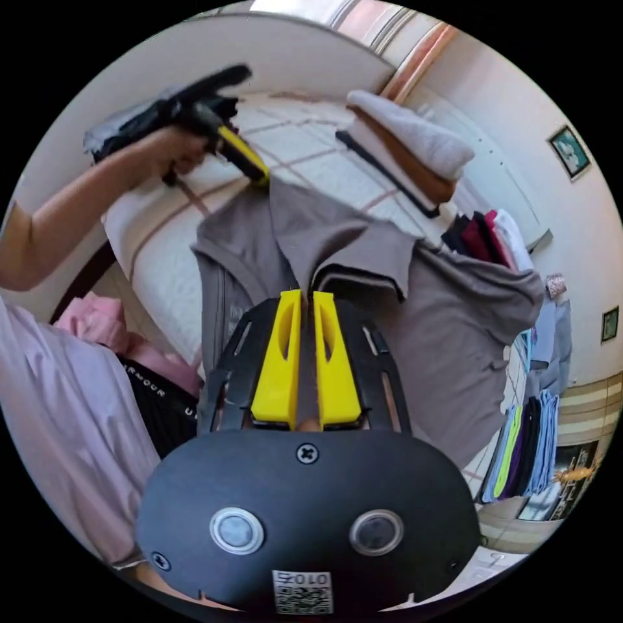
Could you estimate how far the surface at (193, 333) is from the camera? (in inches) Close to 8.6 inches.
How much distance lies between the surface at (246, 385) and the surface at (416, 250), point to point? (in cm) That's roughly 39.4 centimetres.
